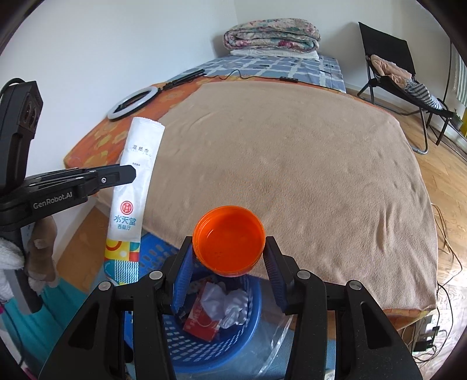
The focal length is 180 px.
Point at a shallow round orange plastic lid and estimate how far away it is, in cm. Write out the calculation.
Location: (229, 240)
Edge pixels: (207, 268), (251, 211)
Size in the image = √((251 - 207)² + (268 - 211)²) = 72 px
Physical size ≈ 4.6 cm
Depth = focal length · physical size / size in the image = 180 · 4.6 / 72 = 11.5 cm
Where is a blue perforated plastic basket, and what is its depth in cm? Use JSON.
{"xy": [210, 348], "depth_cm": 25.9}
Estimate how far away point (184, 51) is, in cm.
89.4
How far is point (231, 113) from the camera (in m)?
0.38
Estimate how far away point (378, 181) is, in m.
0.22
